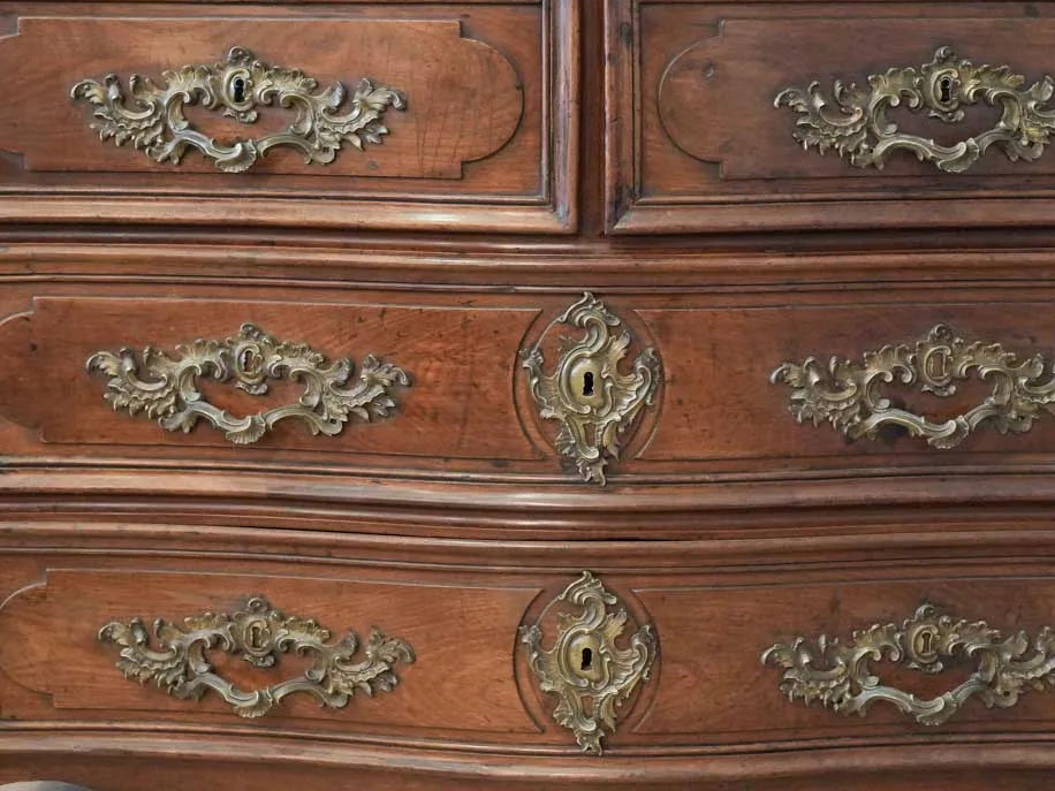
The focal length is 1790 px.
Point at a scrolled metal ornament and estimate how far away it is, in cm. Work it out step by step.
Pixel: (237, 103)
Edge pixels: (69, 96), (404, 107)
Span in the image = sqrt((404 - 69)**2 + (107 - 96)**2) = 335 px
True span ~ 25.1 cm
Distance = focal length * true span / span in the image = 1790 * 25.1 / 335 = 134.1 cm
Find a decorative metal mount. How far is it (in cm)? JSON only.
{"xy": [943, 104], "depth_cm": 132.8}
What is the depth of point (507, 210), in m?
1.338
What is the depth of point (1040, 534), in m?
1.395
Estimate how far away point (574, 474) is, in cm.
137.9
